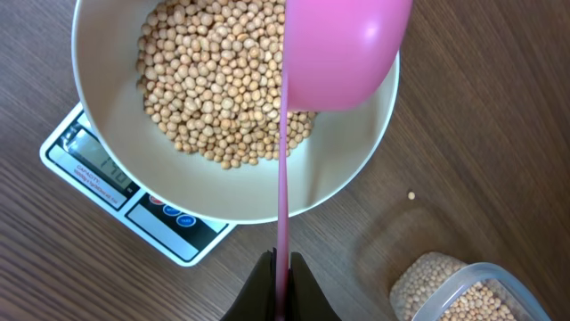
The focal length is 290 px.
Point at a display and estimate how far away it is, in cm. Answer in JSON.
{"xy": [84, 147], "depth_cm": 21.7}
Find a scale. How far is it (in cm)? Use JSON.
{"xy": [183, 235], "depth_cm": 24.4}
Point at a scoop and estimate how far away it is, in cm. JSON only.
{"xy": [343, 32], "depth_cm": 10.3}
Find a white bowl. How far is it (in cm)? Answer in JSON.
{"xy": [218, 194], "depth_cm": 18.1}
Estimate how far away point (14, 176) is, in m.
0.23
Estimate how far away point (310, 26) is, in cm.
10.5
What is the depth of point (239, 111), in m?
0.20
